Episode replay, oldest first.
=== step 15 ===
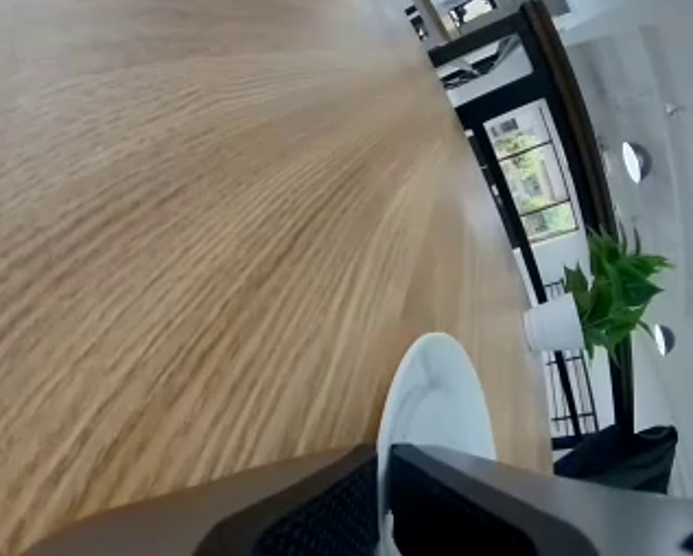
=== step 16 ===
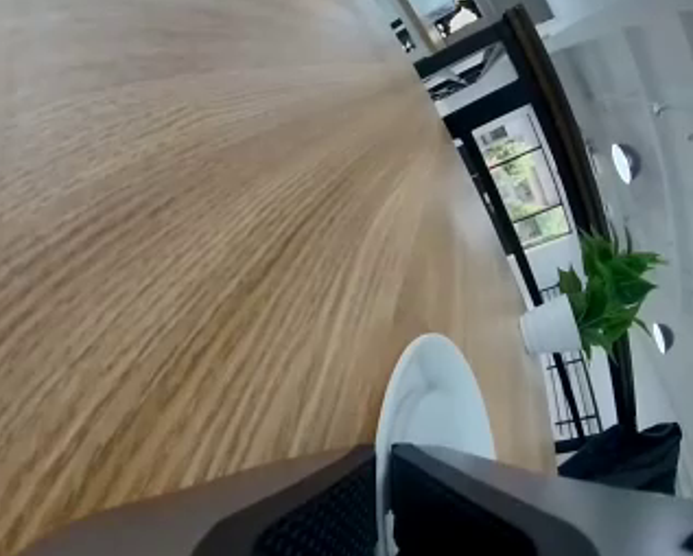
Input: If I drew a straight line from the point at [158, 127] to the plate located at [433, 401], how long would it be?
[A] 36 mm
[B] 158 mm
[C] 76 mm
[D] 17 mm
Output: B
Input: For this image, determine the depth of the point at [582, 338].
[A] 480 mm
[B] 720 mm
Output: A
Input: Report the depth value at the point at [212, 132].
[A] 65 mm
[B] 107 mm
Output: B
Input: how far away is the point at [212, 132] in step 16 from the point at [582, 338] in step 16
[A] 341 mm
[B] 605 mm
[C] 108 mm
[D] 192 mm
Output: B
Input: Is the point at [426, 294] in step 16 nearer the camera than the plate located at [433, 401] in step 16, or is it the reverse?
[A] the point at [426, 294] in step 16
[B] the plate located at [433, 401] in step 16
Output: B
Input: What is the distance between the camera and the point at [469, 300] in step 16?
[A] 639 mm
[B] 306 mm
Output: B
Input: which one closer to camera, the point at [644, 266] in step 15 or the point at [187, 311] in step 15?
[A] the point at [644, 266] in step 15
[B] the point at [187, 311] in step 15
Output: B
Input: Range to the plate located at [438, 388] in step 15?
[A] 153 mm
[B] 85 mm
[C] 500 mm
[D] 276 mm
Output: A
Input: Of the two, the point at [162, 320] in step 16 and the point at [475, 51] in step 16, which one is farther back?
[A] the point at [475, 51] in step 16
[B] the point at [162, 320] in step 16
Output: A
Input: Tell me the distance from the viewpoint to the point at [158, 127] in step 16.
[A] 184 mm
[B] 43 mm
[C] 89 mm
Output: C
